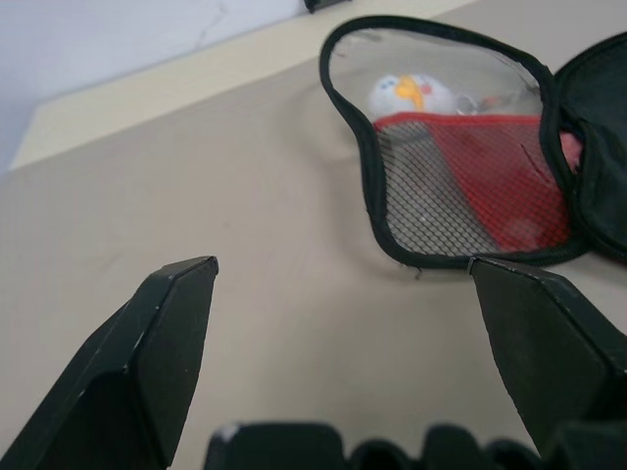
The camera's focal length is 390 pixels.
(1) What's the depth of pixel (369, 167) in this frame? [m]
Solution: about 0.223 m
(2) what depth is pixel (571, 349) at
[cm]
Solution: about 6.5 cm
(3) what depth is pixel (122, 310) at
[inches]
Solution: about 2.7 in
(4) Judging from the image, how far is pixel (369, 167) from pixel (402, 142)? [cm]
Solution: about 3.8 cm
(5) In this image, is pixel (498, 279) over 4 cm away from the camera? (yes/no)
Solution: yes
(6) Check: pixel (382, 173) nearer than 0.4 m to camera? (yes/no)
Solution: yes
